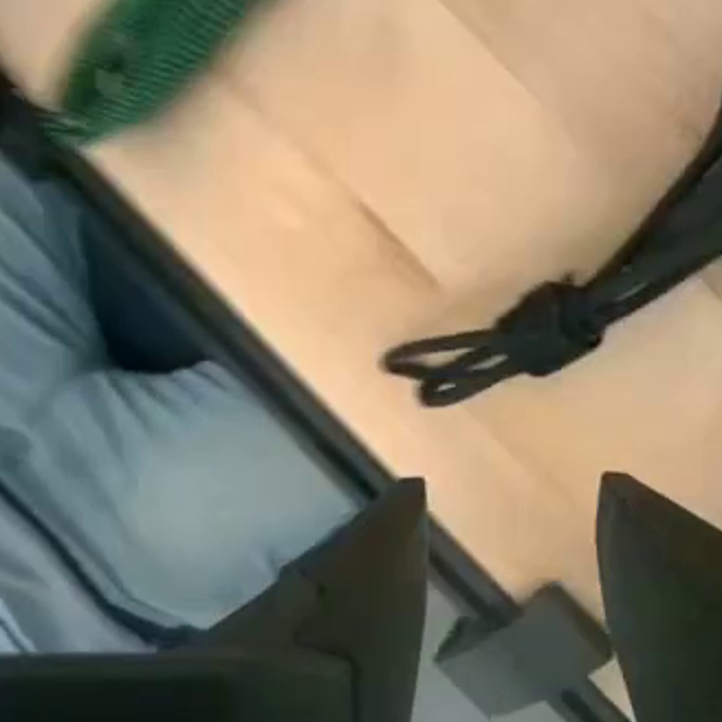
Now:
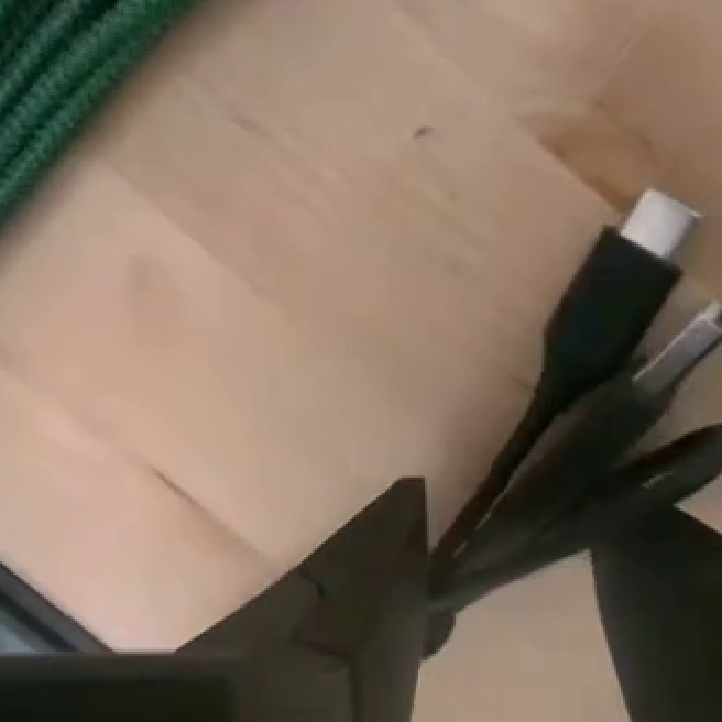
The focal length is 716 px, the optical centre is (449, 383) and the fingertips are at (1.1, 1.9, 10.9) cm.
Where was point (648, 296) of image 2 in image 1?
out of view
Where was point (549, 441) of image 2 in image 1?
[714, 174]
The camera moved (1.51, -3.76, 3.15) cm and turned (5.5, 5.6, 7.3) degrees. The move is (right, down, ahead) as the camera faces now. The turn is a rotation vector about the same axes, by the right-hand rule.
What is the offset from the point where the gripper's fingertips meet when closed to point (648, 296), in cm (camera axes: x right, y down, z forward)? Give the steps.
Match in image 1: out of view, so can't triangulate
Depth ≈ 9.0 cm
Right of the camera = (x - centre x) × depth / focal length = (648 - 449) × 9.0 / 716 = 2.5 cm
Down from the camera = (y - centre y) × depth / focal length = (296 - 383) × 9.0 / 716 = -1.1 cm
From the fingertips = (right, down, depth) - fingertips = (2.5, -1.1, 9.0) - (1.1, 1.9, 10.9) = (1.4, -3.0, -1.9) cm
Between the fingers? no
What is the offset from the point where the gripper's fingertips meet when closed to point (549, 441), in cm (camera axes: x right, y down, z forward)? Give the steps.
Match in image 1: (714, 174)
Lens distortion: small
Corrected for the turn = (714, 174) rotated by (-5.5, -5.6, -7.3) degrees = (609, 226)
Parallax in y = 226 - 441 = -215 px
Pixels from centre = 226 - 383 = -157 px
Depth = (focal length × move down - pixels from centre × move ahead) / parallax = (716 × (-3.76) - (-157) × 3.15) / (-215) = (-2692.16 - (-494.55)) / (-215) = -2197.61 / (-215) = 10.2 cm
Right of the camera = (x - centre x) × depth / focal length = (549 - 449) × 10.2 / 716 = 1.4 cm
Down from the camera = (y - centre y) × depth / focal length = (441 - 383) × 10.2 / 716 = 0.8 cm
From the fingertips = (right, down, depth) - fingertips = (1.4, 0.8, 10.2) - (1.1, 1.9, 10.9) = (0.3, -1.1, -0.7) cm
Between the fingers? maybe
